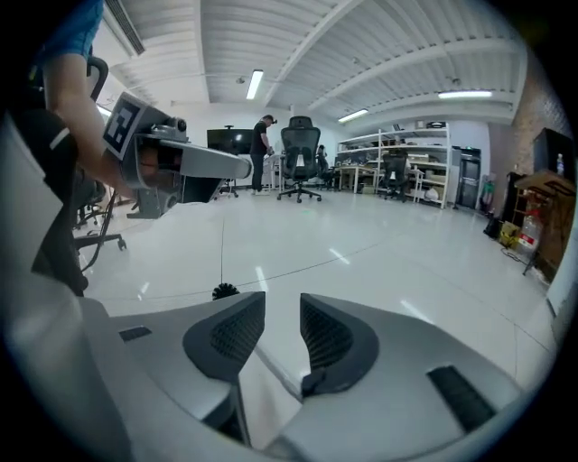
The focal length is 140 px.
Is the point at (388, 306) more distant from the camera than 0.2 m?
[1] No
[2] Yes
[2] Yes
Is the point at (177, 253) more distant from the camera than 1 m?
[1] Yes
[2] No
[2] No
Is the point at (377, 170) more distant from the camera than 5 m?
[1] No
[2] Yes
[1] No
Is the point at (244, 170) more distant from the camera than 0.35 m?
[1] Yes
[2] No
[2] No
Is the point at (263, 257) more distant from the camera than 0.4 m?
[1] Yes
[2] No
[1] Yes
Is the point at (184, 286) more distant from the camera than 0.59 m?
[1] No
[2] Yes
[1] No
